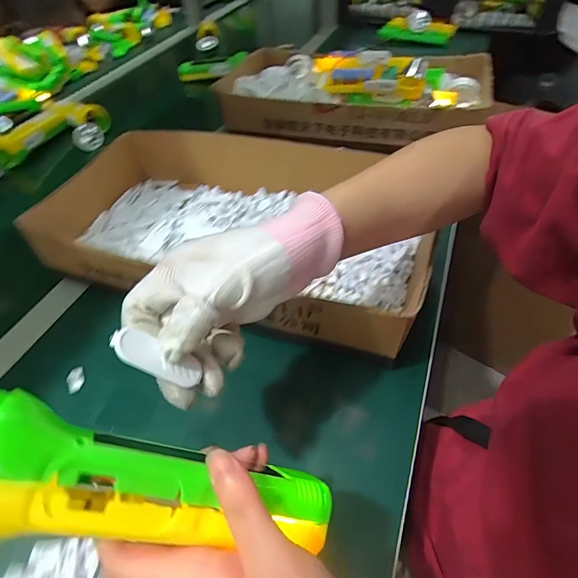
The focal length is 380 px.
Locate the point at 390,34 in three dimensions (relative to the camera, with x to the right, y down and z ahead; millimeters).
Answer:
(276, -688, 1020)

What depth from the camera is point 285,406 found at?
1.120ft

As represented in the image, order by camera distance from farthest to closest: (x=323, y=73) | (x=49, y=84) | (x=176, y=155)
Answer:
(x=49, y=84) > (x=323, y=73) > (x=176, y=155)

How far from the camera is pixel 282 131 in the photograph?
0.620 meters

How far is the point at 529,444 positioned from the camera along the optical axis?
25.7 cm

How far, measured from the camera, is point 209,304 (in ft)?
0.617

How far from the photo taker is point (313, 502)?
184mm

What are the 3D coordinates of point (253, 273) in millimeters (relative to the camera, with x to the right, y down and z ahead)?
(-18, -8, 193)

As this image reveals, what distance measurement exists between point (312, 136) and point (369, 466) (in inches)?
19.60

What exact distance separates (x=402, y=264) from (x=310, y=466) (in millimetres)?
220

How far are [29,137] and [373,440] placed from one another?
78.0 centimetres

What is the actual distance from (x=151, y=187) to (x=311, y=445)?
0.419 meters

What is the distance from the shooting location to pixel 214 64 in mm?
884

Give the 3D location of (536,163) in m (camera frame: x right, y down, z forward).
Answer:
(0.165, -0.084, 0.251)

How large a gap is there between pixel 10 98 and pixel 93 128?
1.026 ft

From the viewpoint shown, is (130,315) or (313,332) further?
(313,332)

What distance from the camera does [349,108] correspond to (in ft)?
1.801

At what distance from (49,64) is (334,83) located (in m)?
0.784

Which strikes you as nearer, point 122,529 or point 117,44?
point 122,529

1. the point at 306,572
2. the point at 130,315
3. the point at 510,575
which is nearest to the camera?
the point at 306,572

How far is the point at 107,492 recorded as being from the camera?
0.492ft

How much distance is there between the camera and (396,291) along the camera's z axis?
0.382m
